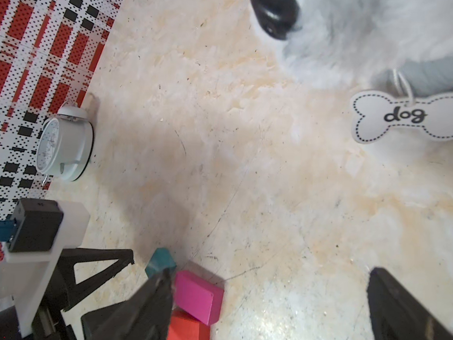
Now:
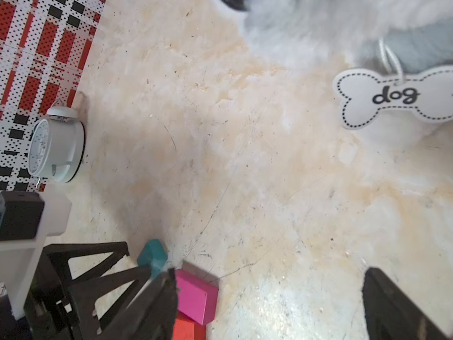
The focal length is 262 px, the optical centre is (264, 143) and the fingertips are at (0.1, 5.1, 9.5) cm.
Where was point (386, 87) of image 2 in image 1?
[397, 107]
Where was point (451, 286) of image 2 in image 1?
[450, 293]
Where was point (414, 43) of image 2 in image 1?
[425, 72]
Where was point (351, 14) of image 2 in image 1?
[376, 49]
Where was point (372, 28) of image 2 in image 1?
[391, 60]
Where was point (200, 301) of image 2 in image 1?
[206, 302]
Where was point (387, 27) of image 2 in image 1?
[404, 60]
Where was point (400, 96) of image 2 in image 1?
[409, 116]
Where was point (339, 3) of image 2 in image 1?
[367, 41]
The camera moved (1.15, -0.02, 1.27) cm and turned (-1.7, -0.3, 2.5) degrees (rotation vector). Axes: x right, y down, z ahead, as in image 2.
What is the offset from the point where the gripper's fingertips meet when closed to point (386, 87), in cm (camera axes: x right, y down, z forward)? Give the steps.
Same point in image 1: (397, 107)
Lens distortion: small, but non-square pixels can throw off triangulation
Depth ≈ 11.9 cm
Right of the camera = (x − centre x) × depth ÷ focal length = (386 − 264) × 11.9 ÷ 262 = 5.5 cm
Down from the camera = (y − centre y) × depth ÷ focal length = (87 − 143) × 11.9 ÷ 262 = -2.5 cm
Offset = (right, down, depth) − fingertips = (5.5, -2.5, 11.9) − (0.1, 5.1, 9.5) = (5.4, -7.6, 2.4) cm
Between the fingers? no
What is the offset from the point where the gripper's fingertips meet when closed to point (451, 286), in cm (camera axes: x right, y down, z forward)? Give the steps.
Same point in image 1: (450, 293)
Lens distortion: small
Without the rotation = (450, 293) rotated by (1.7, 0.3, -2.5) degrees = (455, 275)
Disparity in y = 275 − 286 = -11 px
Pixels from centre = 275 − 143 = 132 px
Depth = (focal length × move down − pixels from centre × move ahead) ÷ disparity = (262 × (-0.02) − 132 × 1.27) ÷ (-11) = (-5.24 − 167.64) ÷ (-11) = -172.88 ÷ (-11) = 15.7 cm
Right of the camera ≈ 11.3 cm
Down from the camera ≈ 8.0 cm
Offset = (right, down, depth) − fingertips = (11.3, 8.0, 15.7) − (0.1, 5.1, 9.5) = (11.2, 2.9, 6.2) cm
Between the fingers? no
